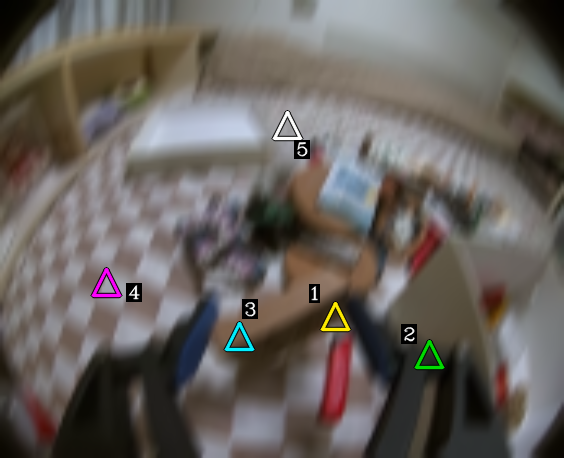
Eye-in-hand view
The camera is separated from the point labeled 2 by 6.1 centimeters.
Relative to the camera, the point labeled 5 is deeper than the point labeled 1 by 40.1 centimeters.
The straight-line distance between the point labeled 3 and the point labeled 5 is 56.1 centimeters.
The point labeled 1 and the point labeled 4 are 23.2 centimeters apart.
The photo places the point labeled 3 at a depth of 9.5 centimeters.
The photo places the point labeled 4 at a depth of 17.8 centimeters.
